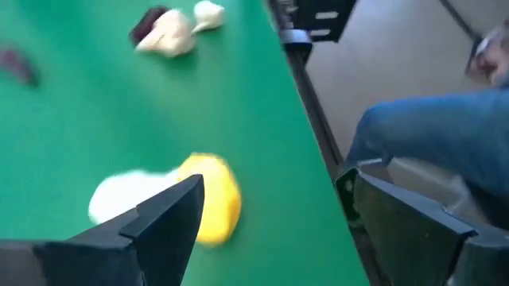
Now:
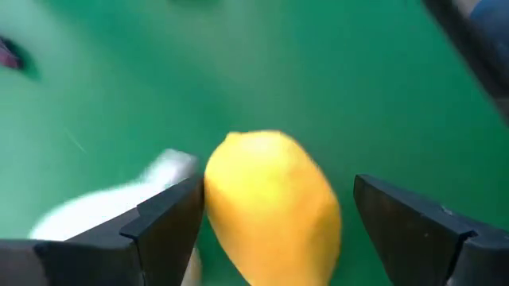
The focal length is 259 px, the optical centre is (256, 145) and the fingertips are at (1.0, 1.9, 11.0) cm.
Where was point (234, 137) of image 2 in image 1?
[194, 156]
